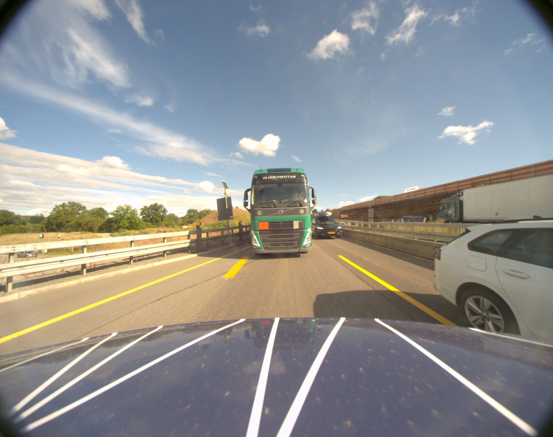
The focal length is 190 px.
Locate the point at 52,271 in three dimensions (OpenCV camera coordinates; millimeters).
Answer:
(-5926, 1329, 5106)

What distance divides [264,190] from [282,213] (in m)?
1.20

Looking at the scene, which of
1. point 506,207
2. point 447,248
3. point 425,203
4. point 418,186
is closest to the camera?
point 447,248

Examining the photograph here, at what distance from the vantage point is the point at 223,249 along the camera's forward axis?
10.6 meters

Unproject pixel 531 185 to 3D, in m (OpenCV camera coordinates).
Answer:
(17.80, -2.48, 13.58)

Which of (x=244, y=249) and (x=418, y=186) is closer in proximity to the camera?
(x=244, y=249)

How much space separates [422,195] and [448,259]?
3514 centimetres

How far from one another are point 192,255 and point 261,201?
4094 mm

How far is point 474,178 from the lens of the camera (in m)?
23.0

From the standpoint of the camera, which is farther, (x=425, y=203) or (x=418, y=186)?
(x=425, y=203)

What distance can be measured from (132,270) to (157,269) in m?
0.79

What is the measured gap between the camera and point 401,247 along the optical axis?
823 cm

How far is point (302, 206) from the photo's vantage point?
7938mm

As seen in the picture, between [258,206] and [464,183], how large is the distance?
2915 centimetres

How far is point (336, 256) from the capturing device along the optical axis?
8.25 meters

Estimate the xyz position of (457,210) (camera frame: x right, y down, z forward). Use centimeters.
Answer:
(1787, -106, 1927)

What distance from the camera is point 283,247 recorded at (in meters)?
7.29

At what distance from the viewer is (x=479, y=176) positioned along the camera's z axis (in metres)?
22.3

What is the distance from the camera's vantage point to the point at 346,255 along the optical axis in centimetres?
861

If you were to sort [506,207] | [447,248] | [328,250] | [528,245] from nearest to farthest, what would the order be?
[528,245] → [447,248] → [328,250] → [506,207]

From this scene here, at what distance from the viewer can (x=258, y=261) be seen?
25.7 feet

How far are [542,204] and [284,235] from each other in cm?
1854
